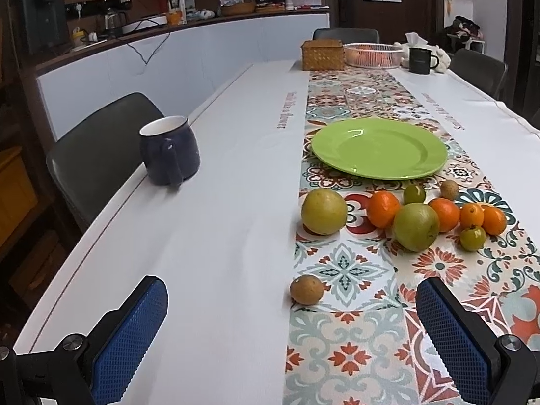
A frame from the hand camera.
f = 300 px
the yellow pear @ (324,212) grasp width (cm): 4.8
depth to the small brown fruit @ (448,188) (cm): 34.8
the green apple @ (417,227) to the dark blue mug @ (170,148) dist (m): 0.322
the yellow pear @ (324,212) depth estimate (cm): 30.0
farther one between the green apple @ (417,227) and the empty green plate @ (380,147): empty green plate
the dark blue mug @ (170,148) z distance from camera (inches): 15.2
